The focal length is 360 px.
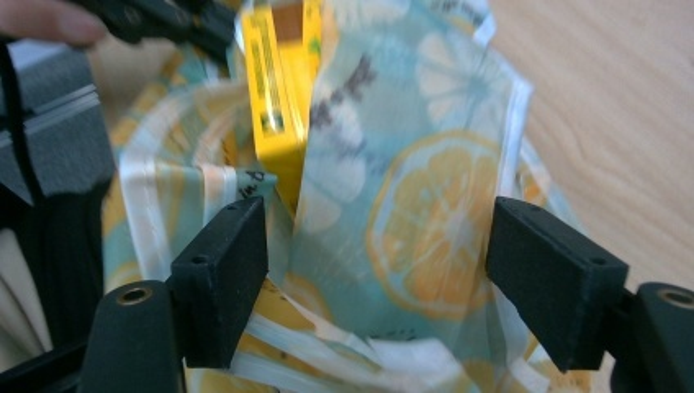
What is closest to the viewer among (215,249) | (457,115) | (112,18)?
(215,249)

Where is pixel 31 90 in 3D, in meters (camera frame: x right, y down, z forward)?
(-0.935, -0.313, 1.051)

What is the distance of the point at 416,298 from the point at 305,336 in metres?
0.035

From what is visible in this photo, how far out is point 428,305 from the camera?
0.097 meters

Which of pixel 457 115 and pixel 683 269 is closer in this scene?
pixel 457 115

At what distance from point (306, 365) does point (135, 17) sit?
0.182 m

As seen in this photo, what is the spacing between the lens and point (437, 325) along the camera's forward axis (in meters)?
0.095

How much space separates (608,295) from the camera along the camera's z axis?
65 mm

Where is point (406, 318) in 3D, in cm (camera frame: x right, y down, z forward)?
(1.6, 3.3, 9.6)

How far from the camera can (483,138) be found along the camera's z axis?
0.331 feet

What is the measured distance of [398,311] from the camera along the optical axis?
0.098 m

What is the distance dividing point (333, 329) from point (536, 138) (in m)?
0.183

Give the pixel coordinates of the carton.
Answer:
(277, 89)

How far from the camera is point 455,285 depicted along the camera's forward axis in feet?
0.310

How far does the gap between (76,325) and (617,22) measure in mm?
439

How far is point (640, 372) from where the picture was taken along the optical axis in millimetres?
58

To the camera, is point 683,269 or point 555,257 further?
point 683,269

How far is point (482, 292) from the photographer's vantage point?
9.7cm
